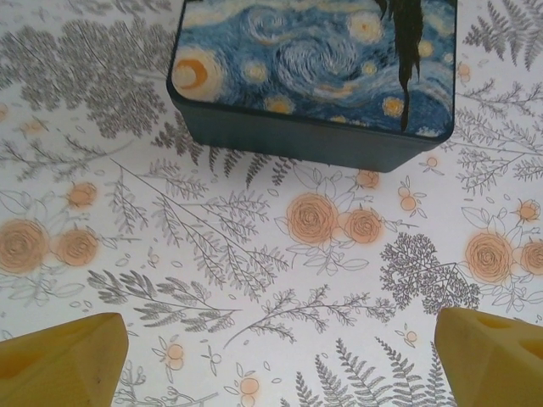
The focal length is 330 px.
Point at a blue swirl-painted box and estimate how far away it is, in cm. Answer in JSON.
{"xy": [344, 82], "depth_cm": 19.7}
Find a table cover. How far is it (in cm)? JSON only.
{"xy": [268, 280], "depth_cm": 24.8}
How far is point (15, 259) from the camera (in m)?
0.236
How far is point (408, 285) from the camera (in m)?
0.255
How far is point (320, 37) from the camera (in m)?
0.202
